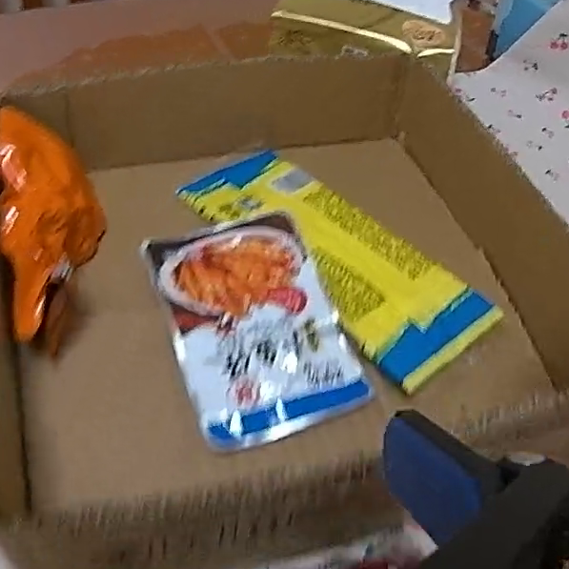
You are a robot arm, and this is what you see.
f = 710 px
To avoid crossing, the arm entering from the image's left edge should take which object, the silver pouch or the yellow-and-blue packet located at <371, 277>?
the silver pouch
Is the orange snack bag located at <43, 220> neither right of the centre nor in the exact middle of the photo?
yes
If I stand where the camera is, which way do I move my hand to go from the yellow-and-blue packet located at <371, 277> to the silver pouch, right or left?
left
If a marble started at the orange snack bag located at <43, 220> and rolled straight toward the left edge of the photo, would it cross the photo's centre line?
no
